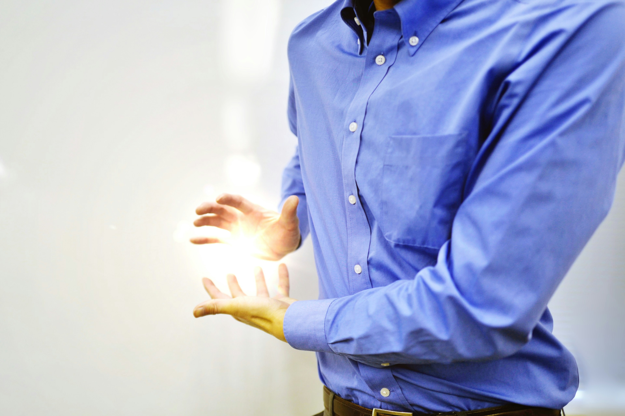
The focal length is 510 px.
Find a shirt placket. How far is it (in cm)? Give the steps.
Pixel: (354, 209)
Edge pixels: (376, 15), (382, 405)
Size in the image = √((382 − 376)² + (405 − 15)²) = 390 px
True size ≈ 55.0 cm
Distance = focal length × true size / size in the image = 510 × 55.0 / 390 = 71.9 cm
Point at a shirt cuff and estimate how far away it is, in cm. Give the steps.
Pixel: (307, 325)
Edge pixels: (307, 300), (307, 350)
Size in the image = 350 − 300 = 50 px
True size ≈ 6.7 cm
Distance = focal length × true size / size in the image = 510 × 6.7 / 50 = 68.3 cm
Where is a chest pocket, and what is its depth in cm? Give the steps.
Pixel: (422, 188)
Edge pixels: (409, 244), (435, 135)
Size in the image = √((435 − 409)² + (244 − 135)²) = 112 px
True size ≈ 14.3 cm
Distance = focal length × true size / size in the image = 510 × 14.3 / 112 = 65.1 cm
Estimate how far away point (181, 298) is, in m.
1.04
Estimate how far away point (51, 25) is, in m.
0.93
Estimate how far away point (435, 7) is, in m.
0.67
